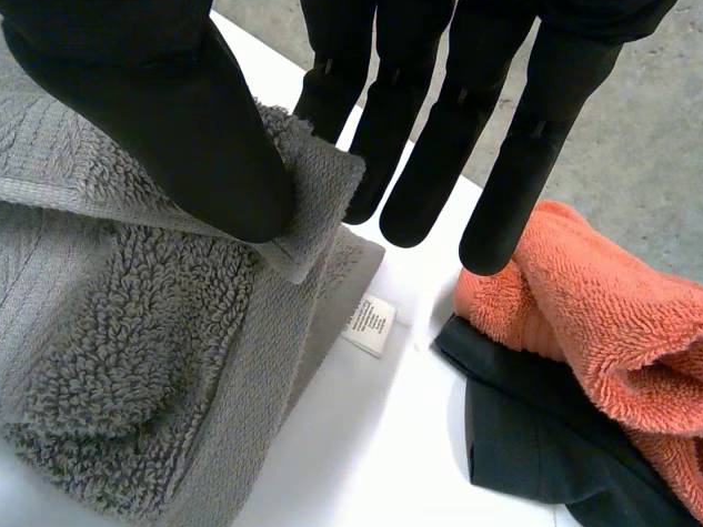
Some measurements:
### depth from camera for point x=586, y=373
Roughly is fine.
17 centimetres

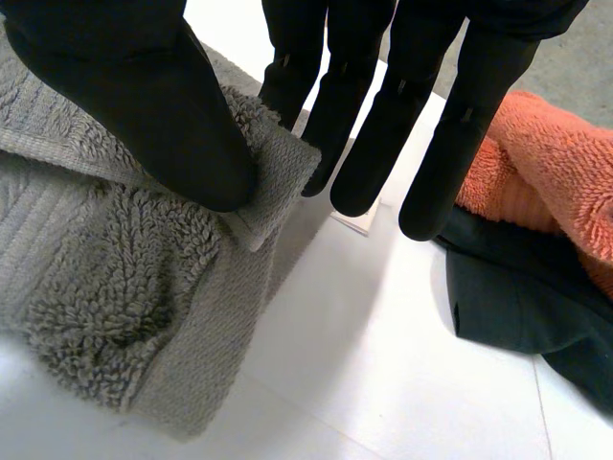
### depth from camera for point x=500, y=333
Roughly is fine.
19 centimetres

